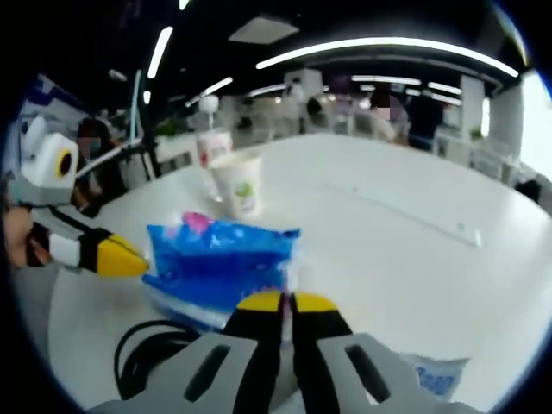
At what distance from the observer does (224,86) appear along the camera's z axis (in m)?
4.116

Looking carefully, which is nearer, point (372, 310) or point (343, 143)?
point (372, 310)

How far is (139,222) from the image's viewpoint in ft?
0.860

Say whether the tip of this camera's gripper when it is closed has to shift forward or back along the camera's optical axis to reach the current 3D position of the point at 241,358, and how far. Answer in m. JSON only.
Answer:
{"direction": "back", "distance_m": 0.083}

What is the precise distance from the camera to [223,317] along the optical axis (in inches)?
4.49

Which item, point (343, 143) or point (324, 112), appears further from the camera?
point (324, 112)

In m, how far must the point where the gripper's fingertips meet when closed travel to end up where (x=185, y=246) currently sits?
0.095

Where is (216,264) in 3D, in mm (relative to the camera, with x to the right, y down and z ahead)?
(-51, 41, 129)

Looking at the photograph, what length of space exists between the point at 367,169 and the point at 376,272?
0.310m

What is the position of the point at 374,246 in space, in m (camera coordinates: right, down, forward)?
(0.100, 0.039, 0.181)

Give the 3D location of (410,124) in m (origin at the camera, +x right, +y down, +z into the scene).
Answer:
(1.616, -1.097, 1.747)

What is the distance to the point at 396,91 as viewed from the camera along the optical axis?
2.047m

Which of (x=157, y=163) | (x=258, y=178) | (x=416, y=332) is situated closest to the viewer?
(x=416, y=332)

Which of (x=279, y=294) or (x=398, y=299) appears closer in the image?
(x=279, y=294)

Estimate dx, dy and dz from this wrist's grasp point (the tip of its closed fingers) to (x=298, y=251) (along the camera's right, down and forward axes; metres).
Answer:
(0.004, -0.013, 0.060)

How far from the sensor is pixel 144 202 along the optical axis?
342mm

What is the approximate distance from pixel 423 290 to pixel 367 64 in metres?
5.357

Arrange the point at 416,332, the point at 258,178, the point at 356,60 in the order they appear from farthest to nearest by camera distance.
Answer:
1. the point at 356,60
2. the point at 258,178
3. the point at 416,332

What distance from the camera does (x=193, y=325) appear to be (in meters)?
0.112

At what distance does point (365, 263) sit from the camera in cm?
16.3

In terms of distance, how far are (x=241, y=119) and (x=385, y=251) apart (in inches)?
206.55

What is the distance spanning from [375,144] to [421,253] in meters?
0.652

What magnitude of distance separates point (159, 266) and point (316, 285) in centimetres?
13.8

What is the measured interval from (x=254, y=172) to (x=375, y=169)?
316mm

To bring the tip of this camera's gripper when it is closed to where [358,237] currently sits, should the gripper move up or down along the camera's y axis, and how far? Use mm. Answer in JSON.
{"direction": "up", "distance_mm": 24}

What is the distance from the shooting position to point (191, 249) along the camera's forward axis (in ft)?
0.429

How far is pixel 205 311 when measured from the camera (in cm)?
11.9
